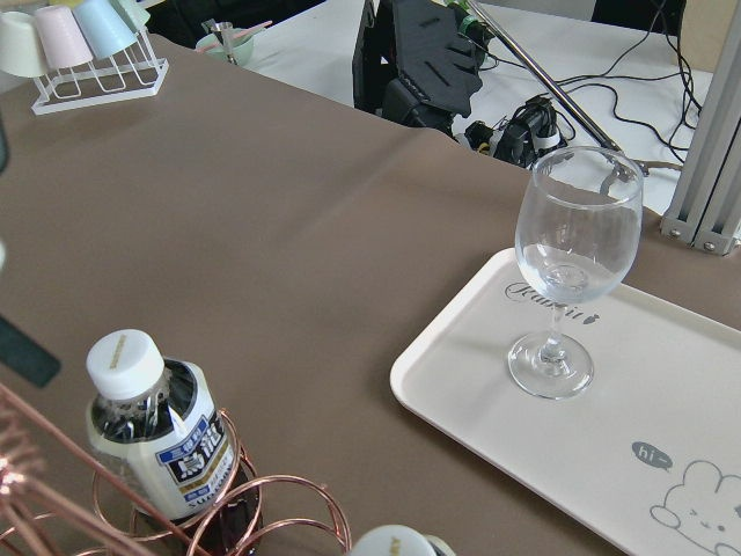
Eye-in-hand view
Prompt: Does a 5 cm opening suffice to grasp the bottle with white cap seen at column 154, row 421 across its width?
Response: no

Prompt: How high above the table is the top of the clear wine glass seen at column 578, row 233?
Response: It reaches 19.8 cm.

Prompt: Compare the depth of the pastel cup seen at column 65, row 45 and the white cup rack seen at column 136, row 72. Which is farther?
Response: I think the white cup rack.

